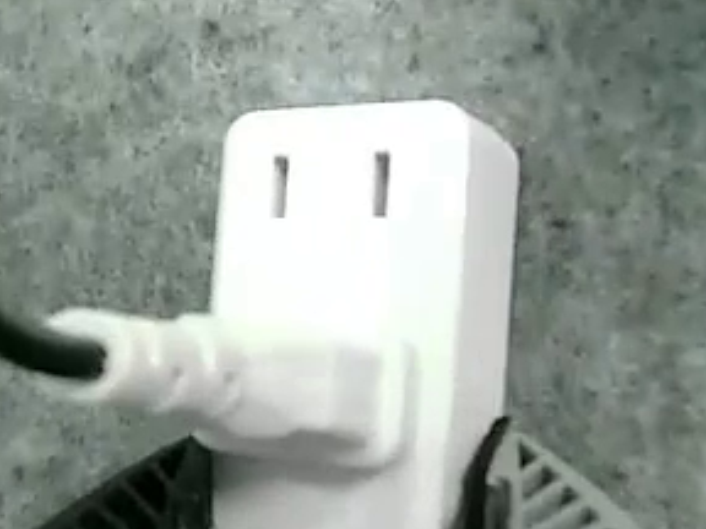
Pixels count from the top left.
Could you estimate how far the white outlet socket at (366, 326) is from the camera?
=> 0.109 metres
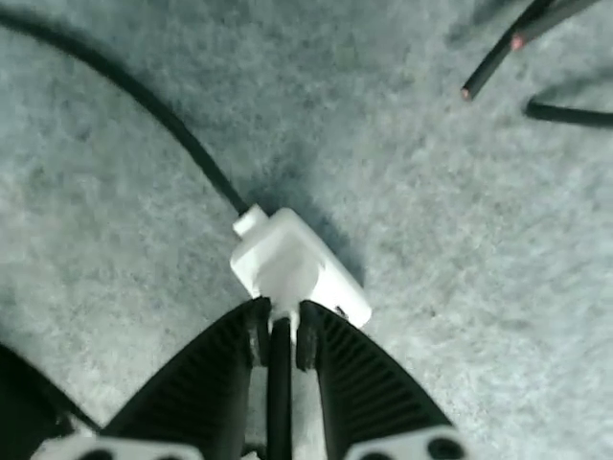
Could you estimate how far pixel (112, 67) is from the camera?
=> 0.122 metres
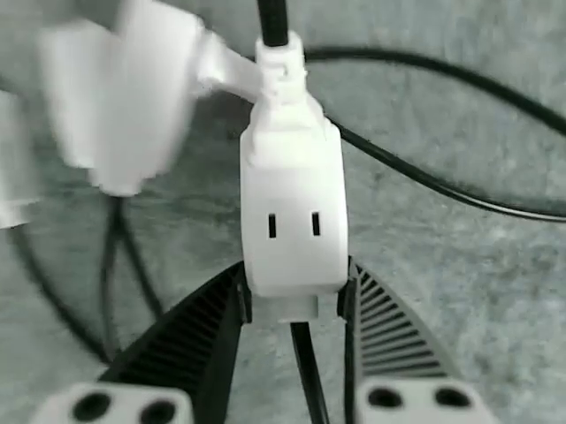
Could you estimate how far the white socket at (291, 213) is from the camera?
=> 0.113 metres
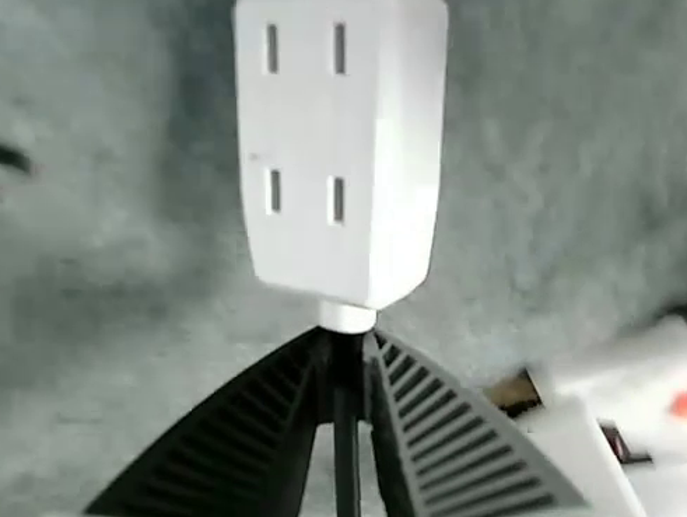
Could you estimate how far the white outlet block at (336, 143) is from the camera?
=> 0.096 metres
